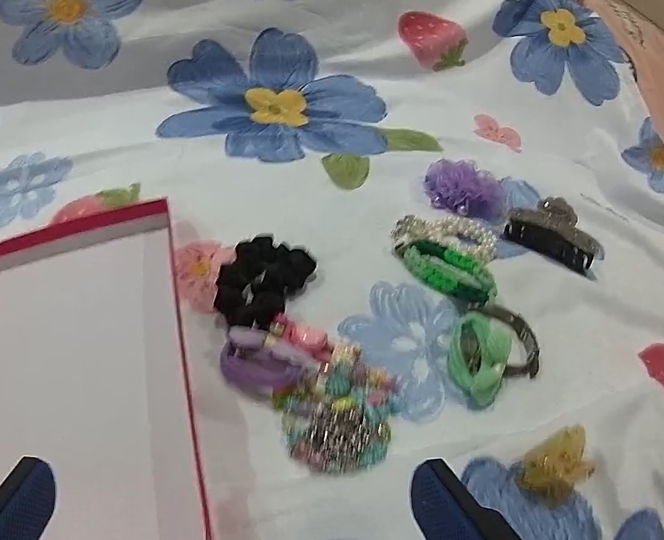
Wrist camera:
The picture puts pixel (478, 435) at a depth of 22.2 centimeters.
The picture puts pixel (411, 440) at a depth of 21.9 centimeters.
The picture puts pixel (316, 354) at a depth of 25.8 centimeters.
